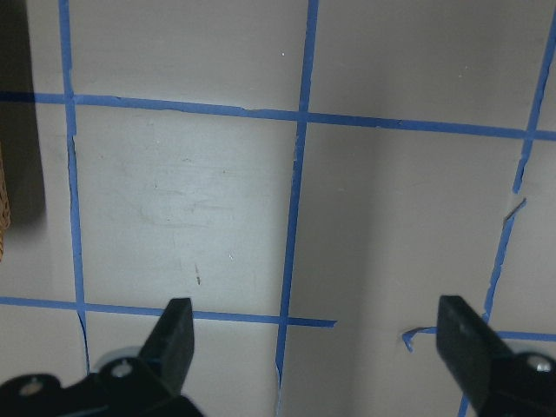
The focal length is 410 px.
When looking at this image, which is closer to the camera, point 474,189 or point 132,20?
point 132,20

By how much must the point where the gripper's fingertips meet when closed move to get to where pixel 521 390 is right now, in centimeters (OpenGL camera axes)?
(4.0, -0.1, 7.1)

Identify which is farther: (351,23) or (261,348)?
(261,348)

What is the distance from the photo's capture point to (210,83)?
0.41m

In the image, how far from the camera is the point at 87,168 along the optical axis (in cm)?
43.7

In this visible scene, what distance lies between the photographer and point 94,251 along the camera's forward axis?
464 millimetres

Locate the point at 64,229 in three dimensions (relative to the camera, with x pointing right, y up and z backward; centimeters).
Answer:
(-24.8, -2.6, -45.7)

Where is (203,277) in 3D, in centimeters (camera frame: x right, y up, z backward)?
(-9.5, -8.2, -47.2)

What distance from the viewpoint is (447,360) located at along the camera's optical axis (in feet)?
0.44

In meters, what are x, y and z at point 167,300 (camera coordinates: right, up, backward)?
(-0.139, -0.110, -0.480)

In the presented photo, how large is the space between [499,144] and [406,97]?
11.4 cm

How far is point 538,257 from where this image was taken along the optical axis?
464 mm

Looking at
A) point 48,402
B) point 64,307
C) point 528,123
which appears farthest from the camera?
point 64,307

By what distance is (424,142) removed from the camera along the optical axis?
429 mm

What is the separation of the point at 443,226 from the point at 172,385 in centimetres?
40.0

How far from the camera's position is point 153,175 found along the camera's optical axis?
440 millimetres

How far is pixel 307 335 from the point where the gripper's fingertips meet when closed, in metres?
0.35

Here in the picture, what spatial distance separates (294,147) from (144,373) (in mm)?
352

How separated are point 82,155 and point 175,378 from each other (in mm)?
378

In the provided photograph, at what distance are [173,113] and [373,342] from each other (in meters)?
0.35

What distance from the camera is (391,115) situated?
1.384ft

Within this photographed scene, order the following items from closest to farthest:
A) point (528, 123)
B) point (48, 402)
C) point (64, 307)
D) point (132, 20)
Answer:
1. point (48, 402)
2. point (132, 20)
3. point (528, 123)
4. point (64, 307)

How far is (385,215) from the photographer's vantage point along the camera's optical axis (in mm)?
451

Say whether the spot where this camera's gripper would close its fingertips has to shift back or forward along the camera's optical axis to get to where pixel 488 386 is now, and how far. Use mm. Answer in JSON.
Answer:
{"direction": "back", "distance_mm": 57}

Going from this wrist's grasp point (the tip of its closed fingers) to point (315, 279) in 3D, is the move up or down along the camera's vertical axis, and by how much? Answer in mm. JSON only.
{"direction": "down", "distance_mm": 45}

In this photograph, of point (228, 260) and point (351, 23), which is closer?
point (351, 23)

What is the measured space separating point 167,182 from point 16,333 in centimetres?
27.2
